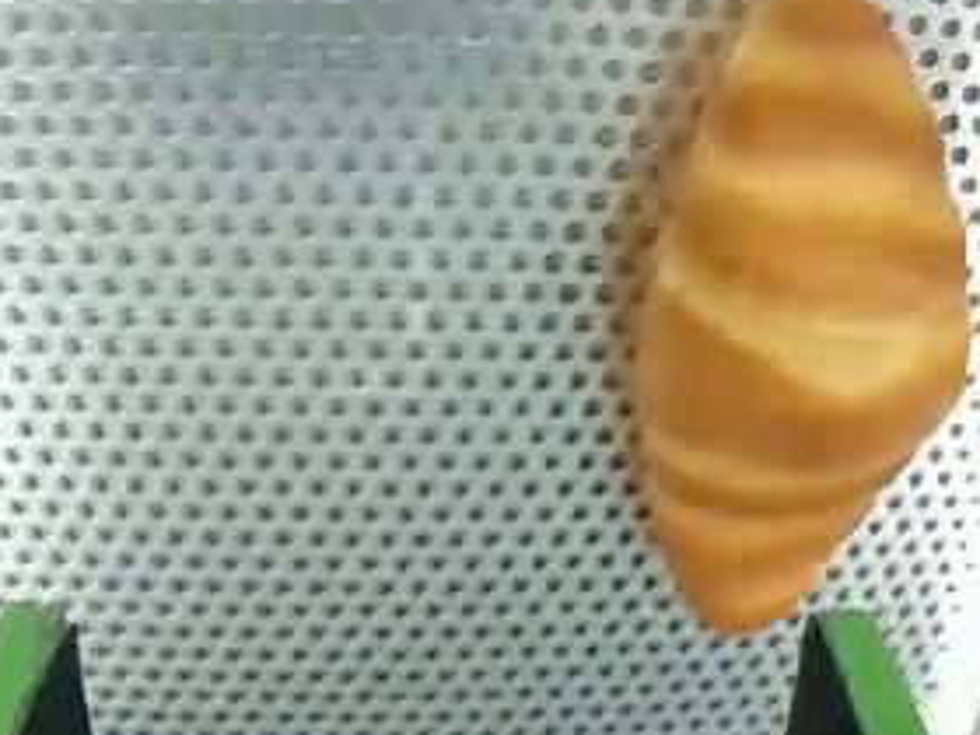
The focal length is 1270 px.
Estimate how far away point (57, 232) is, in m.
0.254
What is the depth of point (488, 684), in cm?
30.9
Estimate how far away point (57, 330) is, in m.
0.263
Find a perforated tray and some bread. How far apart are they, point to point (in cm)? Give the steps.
Perforated tray: at (71, 47), depth ≈ 23.9 cm
Bread: at (803, 327), depth ≈ 22.2 cm
Gap in the image plane ≈ 14.8 cm
Depth gap = 23.9 - 22.2 = 1.7 cm
Total distance = √(gap in the image plane² + depth gap²) = √(14.8² + 1.7²) = 14.9 cm
